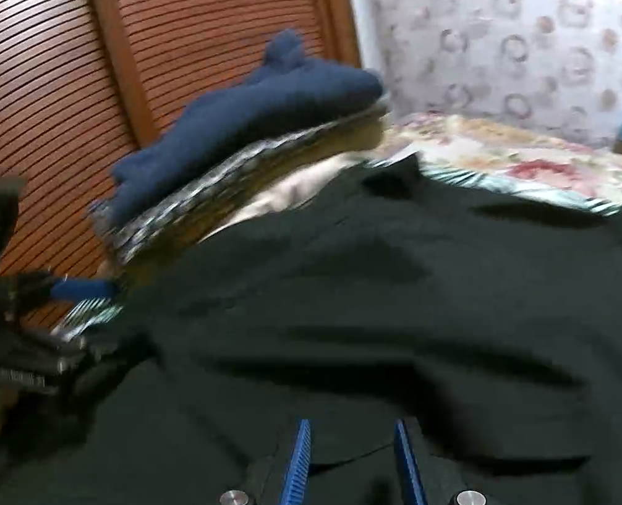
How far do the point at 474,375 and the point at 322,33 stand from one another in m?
1.41

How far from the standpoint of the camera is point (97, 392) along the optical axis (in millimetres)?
191

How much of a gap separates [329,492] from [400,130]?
127.4cm

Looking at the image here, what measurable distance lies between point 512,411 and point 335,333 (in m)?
0.09

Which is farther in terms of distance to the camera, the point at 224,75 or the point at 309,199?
the point at 224,75

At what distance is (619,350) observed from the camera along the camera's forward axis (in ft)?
0.45

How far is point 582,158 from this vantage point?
38.09 inches

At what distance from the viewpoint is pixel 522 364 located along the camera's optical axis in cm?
14.4

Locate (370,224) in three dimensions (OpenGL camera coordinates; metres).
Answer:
(0.040, 0.020, -0.268)

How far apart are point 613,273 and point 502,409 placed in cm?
13.0

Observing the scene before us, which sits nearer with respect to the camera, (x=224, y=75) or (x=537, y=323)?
(x=537, y=323)

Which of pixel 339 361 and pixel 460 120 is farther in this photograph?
pixel 460 120

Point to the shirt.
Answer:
[256,114]

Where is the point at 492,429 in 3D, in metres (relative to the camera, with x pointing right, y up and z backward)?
(0.068, -0.064, -0.124)

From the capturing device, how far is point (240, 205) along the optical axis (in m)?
0.35

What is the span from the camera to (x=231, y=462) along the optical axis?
0.463 ft

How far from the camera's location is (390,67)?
2.12 m

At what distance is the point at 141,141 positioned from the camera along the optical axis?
0.92 meters

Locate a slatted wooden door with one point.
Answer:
(46, 65)
